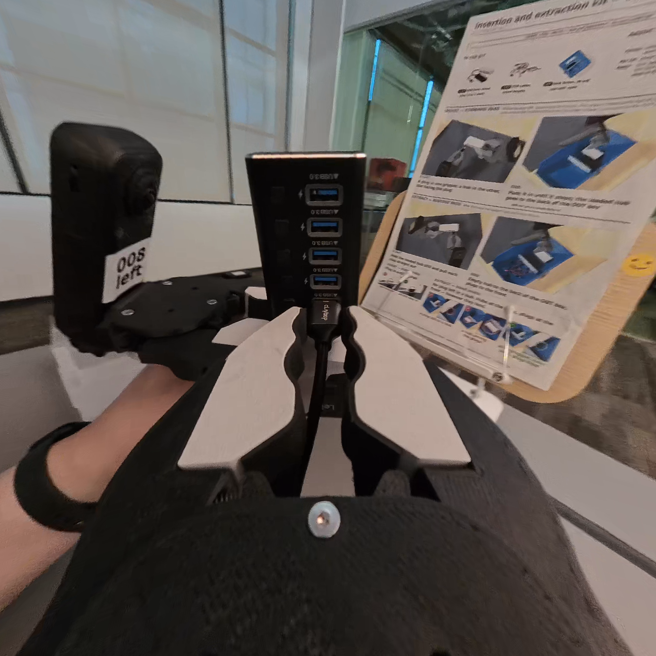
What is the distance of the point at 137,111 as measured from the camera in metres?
2.15

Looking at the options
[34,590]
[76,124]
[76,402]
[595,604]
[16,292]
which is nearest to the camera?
[595,604]

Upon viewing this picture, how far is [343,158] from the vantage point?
114mm

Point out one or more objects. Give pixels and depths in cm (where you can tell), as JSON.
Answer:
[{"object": "wooden board", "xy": [603, 337], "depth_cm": 30.5}, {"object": "black cable", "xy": [317, 372]}, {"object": "picture sheet", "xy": [515, 213], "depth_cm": 35.8}, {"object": "black usb plug", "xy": [325, 312], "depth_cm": 14.1}, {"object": "black hub", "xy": [312, 220], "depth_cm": 12.7}]

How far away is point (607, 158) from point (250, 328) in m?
0.42

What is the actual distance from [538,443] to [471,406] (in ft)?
1.64

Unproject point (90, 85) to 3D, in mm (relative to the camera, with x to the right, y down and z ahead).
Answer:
(-1659, -1688, 1919)

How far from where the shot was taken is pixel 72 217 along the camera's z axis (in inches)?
4.73

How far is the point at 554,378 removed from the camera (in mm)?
325

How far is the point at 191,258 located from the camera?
2792 millimetres

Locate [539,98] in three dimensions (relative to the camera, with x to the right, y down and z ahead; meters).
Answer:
(0.261, -0.284, 0.340)

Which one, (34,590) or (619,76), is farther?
(619,76)

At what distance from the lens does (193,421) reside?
2.88 inches

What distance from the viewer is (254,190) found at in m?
0.12

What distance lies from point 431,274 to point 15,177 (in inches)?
110.41

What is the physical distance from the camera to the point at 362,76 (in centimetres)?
352.0

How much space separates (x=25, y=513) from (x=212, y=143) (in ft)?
10.45

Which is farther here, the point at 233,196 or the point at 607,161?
the point at 233,196
